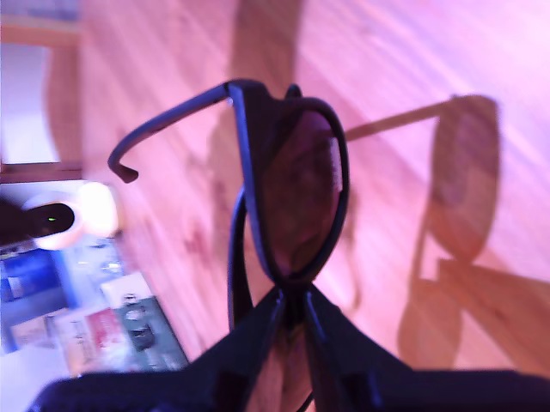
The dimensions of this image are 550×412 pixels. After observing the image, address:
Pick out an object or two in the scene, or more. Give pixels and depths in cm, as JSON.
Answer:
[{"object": "sunglasses", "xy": [301, 185], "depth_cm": 12.4}]

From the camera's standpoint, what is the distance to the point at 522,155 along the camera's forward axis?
132 millimetres

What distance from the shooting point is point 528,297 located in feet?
0.466

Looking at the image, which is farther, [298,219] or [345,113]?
[345,113]

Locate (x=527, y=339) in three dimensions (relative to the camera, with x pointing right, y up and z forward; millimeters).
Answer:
(93, -48, 147)

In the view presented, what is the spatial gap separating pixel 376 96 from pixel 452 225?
0.064 m

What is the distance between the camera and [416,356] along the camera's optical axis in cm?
19.2

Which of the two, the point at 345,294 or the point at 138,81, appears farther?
the point at 138,81

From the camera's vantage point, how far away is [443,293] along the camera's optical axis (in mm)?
171

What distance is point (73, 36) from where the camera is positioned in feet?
1.876

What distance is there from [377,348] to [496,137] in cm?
9.3

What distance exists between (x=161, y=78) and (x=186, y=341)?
299mm

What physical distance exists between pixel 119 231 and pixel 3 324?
19.0 cm

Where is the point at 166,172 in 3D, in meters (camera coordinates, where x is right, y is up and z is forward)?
(-0.114, 0.038, 0.386)

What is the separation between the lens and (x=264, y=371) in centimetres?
8.8

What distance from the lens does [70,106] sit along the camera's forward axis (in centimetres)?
67.7

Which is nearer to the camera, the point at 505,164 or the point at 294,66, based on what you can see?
the point at 505,164

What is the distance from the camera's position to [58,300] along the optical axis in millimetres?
564
